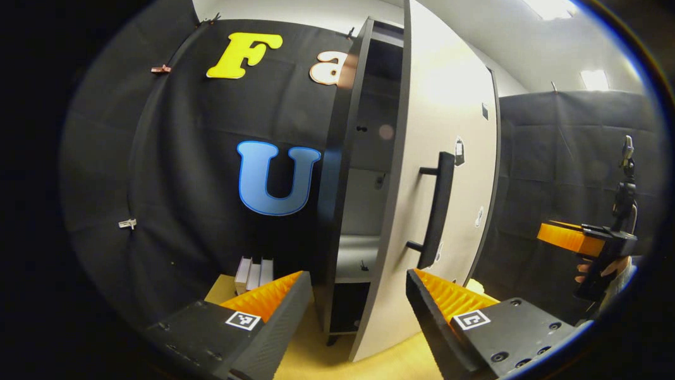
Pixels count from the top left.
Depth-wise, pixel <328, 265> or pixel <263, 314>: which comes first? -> pixel <263, 314>
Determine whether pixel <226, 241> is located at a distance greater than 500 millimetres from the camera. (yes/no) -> yes
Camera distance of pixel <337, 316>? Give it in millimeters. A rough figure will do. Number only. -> 446
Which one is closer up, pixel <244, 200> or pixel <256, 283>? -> pixel <256, 283>
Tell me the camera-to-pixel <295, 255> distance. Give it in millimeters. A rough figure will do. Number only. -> 771
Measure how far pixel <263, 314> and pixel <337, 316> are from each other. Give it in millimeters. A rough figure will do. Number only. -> 473
